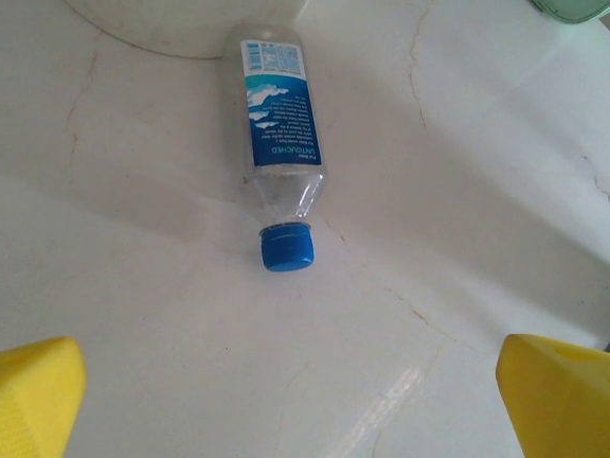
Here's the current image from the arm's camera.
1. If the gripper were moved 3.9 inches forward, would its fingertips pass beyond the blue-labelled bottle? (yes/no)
no
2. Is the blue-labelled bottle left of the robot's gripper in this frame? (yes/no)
yes
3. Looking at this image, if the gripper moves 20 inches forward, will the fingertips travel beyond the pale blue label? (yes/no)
yes
